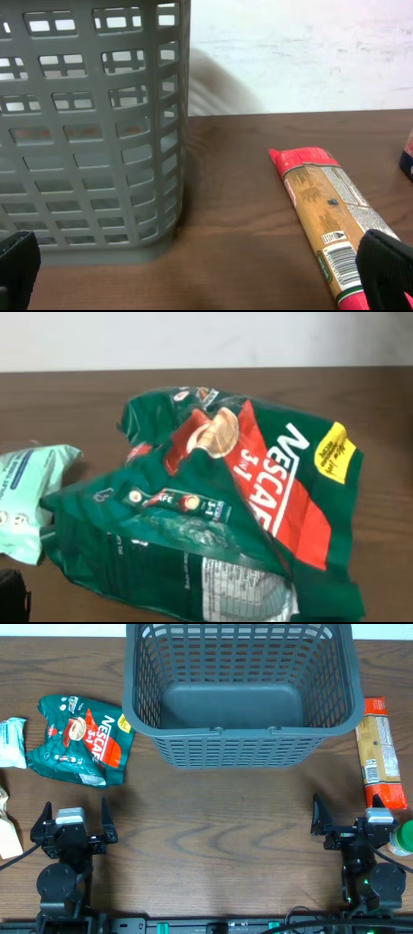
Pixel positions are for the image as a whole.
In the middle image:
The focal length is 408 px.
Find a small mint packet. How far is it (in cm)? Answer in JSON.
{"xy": [14, 498], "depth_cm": 33.5}
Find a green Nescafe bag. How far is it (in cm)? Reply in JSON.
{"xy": [211, 518], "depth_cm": 23.8}
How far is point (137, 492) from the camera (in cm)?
25.7
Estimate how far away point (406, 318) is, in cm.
55.5
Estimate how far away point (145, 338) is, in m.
0.614
